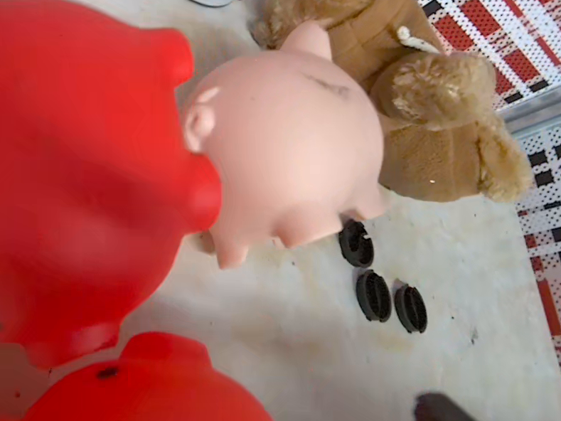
pixel (525,97) range from camera (millimeters):
805
pixel (365,401) camera distance (millimeters):
359
pixel (24,297) / pixel (54,102) distance (millimeters):
52
